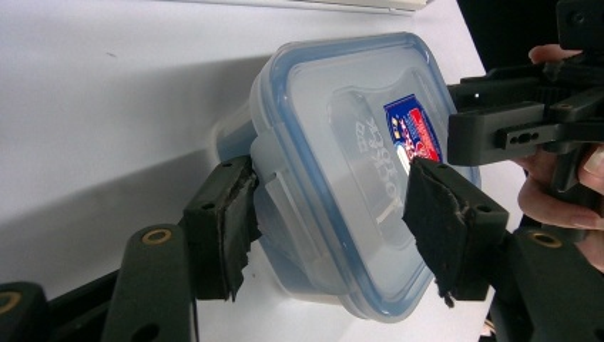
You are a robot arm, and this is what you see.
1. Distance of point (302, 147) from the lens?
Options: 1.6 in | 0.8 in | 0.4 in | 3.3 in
3.3 in
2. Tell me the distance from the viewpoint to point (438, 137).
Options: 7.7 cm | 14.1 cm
14.1 cm
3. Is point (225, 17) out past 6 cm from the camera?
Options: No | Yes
Yes
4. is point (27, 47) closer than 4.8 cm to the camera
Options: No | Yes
No
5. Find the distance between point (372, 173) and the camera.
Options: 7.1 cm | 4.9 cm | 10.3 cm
10.3 cm
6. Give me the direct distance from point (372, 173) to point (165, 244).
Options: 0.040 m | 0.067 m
0.067 m
